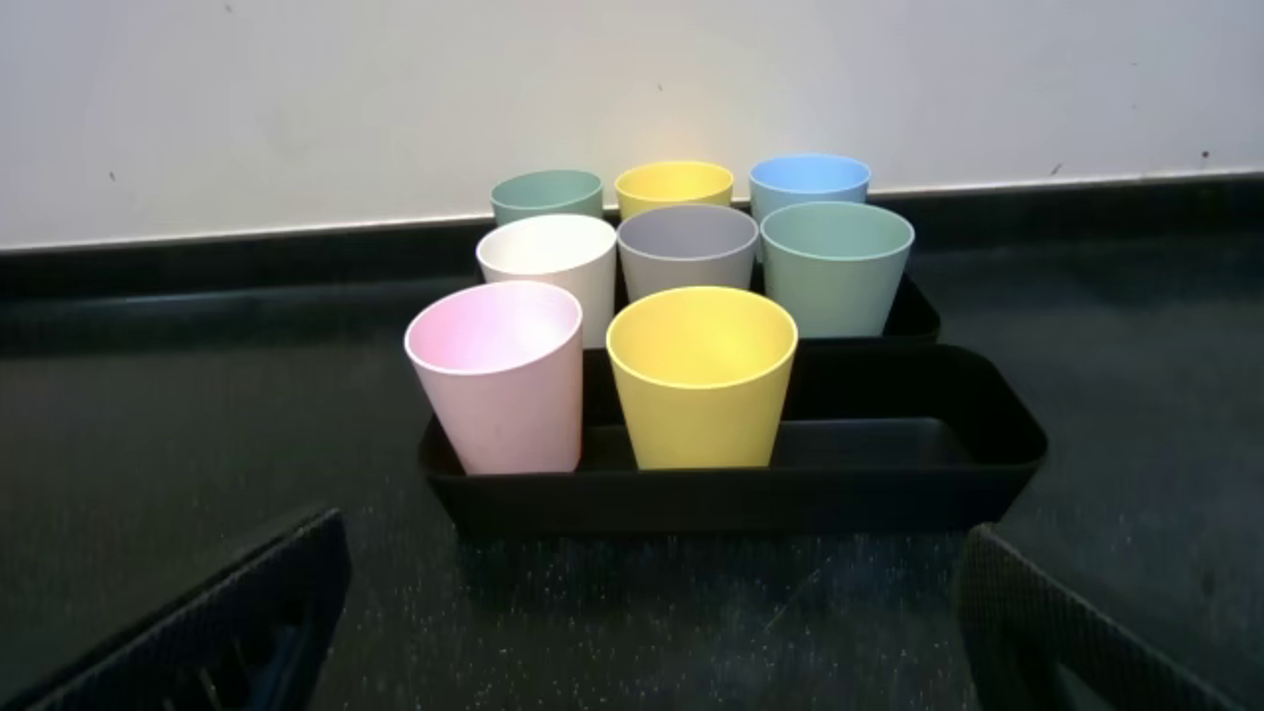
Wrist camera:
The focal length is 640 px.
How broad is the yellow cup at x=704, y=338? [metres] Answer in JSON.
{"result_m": 0.064}
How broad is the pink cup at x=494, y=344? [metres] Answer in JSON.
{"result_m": 0.066}
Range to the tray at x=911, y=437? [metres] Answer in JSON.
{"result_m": 0.315}
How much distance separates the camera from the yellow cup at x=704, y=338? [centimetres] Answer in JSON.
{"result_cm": 28.8}
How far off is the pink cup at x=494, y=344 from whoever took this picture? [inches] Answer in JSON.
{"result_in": 11.6}
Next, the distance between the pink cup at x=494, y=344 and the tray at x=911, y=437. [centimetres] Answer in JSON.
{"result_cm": 20.8}
